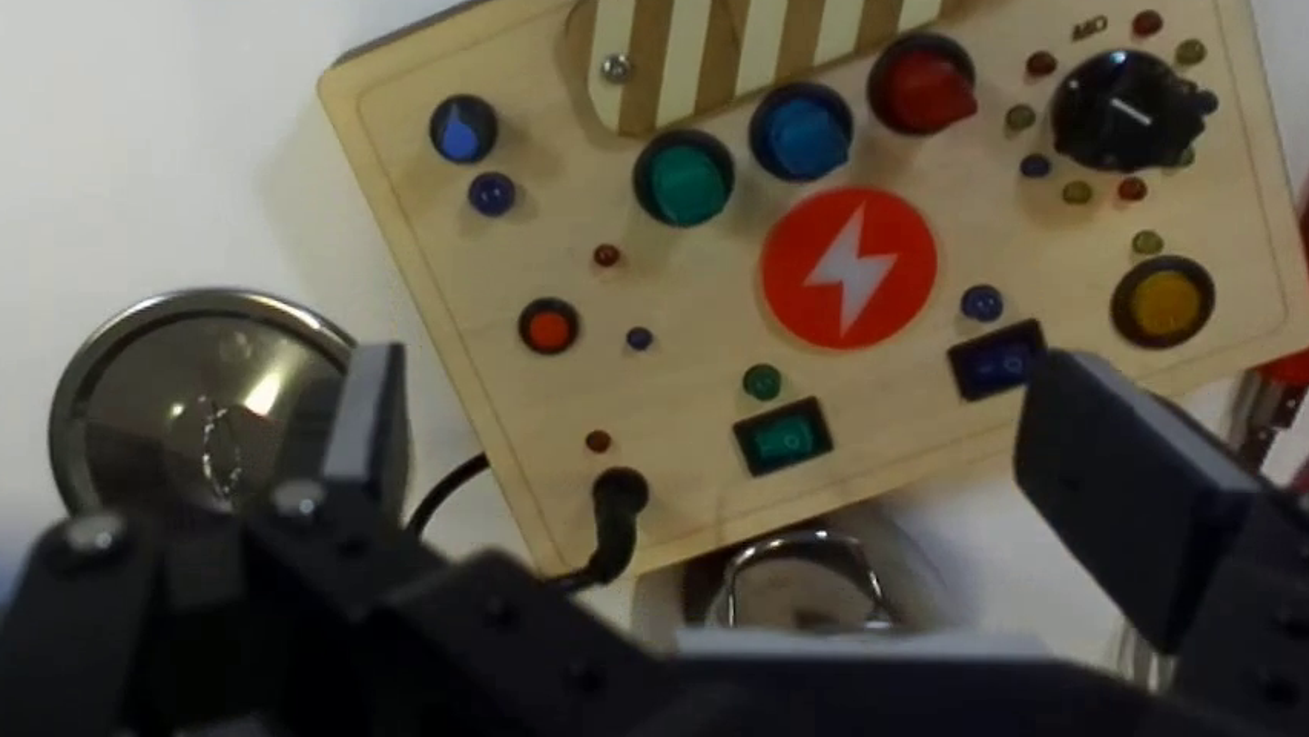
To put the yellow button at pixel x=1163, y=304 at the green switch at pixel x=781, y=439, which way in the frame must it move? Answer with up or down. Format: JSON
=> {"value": "down"}
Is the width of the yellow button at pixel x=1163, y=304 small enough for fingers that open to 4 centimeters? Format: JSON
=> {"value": true}
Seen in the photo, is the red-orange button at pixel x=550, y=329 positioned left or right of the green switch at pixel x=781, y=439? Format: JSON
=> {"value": "left"}
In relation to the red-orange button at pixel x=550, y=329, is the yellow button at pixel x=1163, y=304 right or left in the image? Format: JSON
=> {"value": "right"}
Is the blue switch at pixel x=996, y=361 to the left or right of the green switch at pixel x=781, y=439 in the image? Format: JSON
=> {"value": "right"}
